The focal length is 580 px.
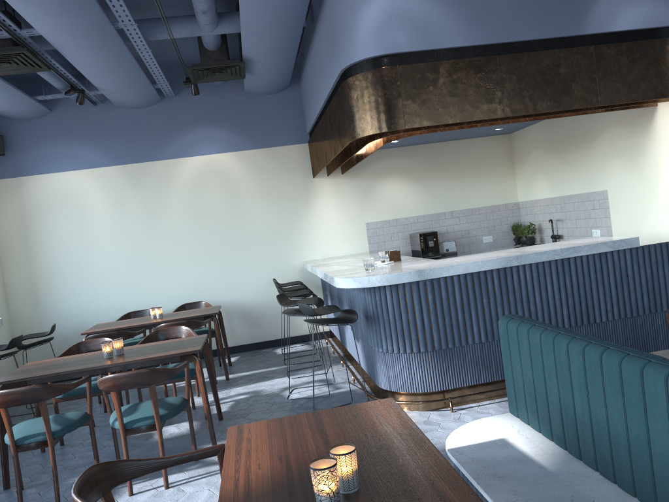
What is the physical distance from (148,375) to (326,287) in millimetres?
3913

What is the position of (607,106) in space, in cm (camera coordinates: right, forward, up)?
(238, 504, 125)

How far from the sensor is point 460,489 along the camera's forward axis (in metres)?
1.58

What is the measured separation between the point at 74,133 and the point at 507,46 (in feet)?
18.0

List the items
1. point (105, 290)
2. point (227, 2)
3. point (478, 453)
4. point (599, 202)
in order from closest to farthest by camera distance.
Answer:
1. point (478, 453)
2. point (227, 2)
3. point (599, 202)
4. point (105, 290)

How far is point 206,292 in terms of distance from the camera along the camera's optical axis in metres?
7.73

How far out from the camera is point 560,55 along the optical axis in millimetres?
4753

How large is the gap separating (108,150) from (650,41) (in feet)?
20.4

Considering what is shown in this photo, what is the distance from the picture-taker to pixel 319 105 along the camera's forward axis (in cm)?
631

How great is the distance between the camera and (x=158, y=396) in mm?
6072

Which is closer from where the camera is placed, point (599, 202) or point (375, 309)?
point (375, 309)

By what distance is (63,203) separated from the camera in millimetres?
7461

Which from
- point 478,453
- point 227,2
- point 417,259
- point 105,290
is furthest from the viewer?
point 105,290

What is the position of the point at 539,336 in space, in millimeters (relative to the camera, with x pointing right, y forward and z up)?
(890, 2509, -372)

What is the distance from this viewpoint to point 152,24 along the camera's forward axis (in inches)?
220

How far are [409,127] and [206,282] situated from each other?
4.14 meters

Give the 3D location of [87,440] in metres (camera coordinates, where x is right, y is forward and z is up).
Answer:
(-2.10, 4.93, -1.61)

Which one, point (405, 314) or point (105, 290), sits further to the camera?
point (105, 290)

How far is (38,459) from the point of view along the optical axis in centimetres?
461

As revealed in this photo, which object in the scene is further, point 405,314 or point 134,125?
point 134,125

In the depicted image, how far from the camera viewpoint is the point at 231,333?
7.80 m

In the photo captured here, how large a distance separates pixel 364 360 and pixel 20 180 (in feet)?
16.8

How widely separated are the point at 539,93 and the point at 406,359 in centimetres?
242
